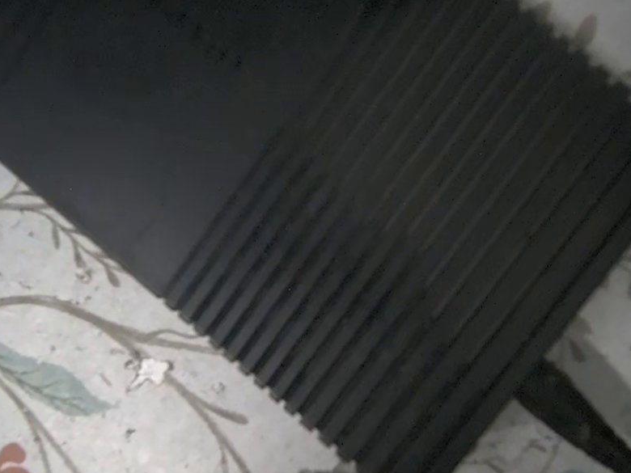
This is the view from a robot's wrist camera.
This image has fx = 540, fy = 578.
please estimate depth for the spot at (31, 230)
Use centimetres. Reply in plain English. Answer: Seen from the camera, the spot at (31, 230) lies at a depth of 11.5cm.
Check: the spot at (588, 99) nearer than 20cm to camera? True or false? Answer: true
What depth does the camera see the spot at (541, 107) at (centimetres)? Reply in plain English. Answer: The distance from the camera to the spot at (541, 107) comes out to 10.3cm.
